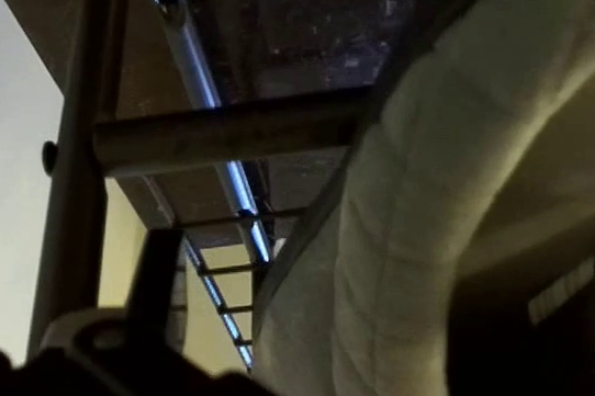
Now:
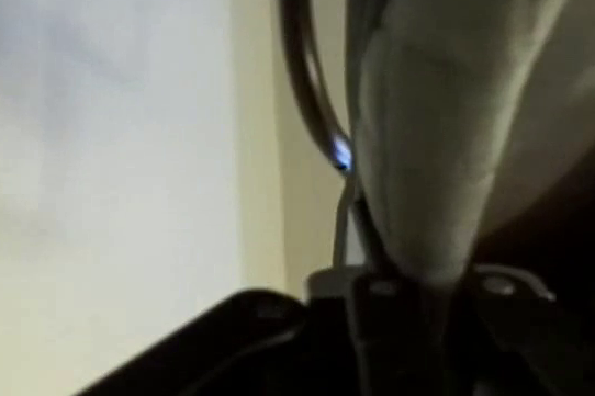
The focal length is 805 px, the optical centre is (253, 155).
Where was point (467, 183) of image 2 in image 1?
moved
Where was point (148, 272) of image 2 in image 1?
out of view
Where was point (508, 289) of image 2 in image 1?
on the gripper
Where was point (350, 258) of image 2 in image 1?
on the gripper
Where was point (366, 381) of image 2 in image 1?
on the gripper
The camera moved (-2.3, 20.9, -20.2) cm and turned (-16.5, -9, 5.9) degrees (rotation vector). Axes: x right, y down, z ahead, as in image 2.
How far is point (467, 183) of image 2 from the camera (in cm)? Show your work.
In image 1: it moved, so can't triangulate
Depth: about 12.8 cm
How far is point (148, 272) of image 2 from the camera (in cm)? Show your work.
In image 1: out of view, so can't triangulate
Depth: about 88.4 cm
